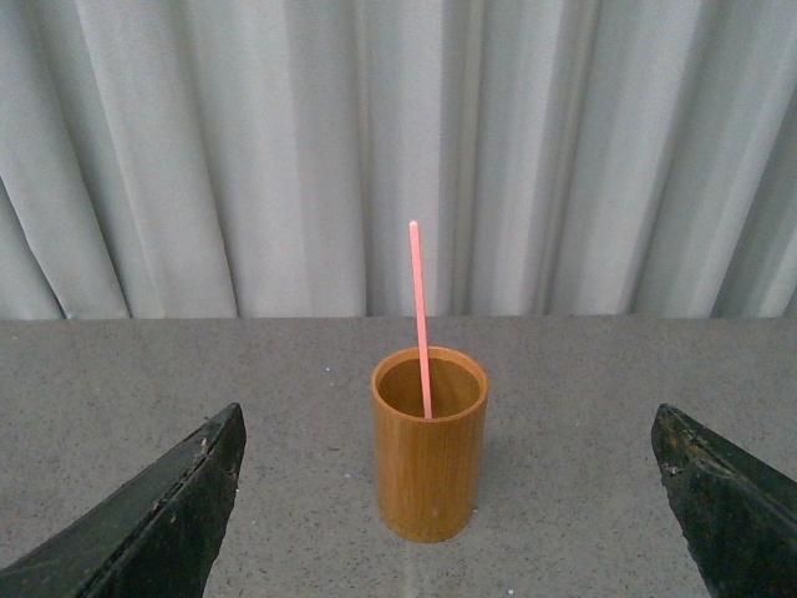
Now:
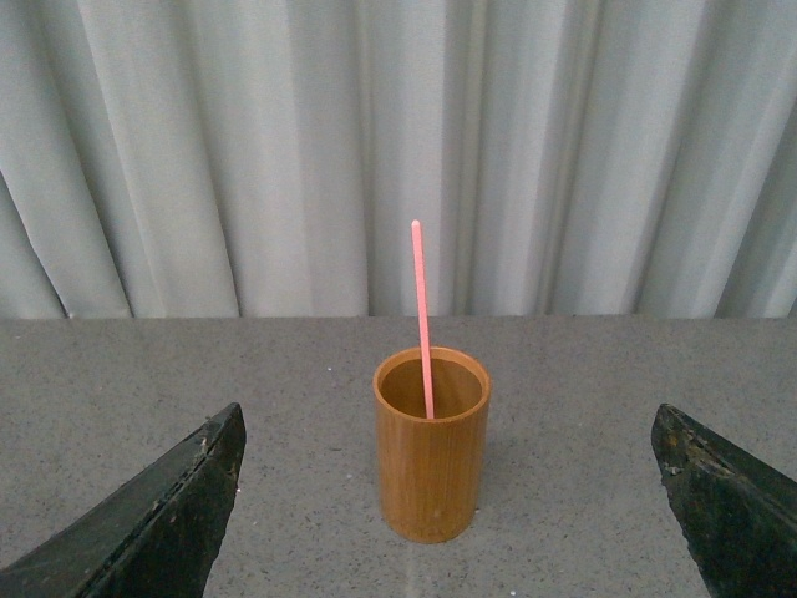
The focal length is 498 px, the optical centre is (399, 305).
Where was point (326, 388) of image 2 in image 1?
[325, 388]
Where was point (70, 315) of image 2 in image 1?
[68, 316]
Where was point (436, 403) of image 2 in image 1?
[434, 402]
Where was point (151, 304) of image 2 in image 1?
[149, 305]
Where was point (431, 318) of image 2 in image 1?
[429, 318]
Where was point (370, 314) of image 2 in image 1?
[368, 314]
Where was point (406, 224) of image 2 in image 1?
[404, 225]
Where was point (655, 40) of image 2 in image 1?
[651, 41]
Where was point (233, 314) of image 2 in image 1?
[231, 314]
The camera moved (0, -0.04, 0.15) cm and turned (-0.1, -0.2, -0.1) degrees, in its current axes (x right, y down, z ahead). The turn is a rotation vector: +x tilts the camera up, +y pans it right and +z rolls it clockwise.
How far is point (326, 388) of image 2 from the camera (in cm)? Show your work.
Same point in image 1: (325, 388)
Lens distortion: small
Corrected for the turn = (325, 388) rotated by (0.1, 0.2, 0.1) degrees = (327, 387)
Disparity in x = 327 − 326 = 1 px, too small to triangulate
Estimated depth ≈ 54.4 cm
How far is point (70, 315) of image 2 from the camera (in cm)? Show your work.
Same point in image 1: (68, 316)
Lens distortion: small
Corrected for the turn = (68, 316) rotated by (0.1, 0.2, 0.1) degrees = (70, 315)
Disparity in x = 70 − 70 = 0 px, too small to triangulate
Estimated depth ≈ 67.2 cm
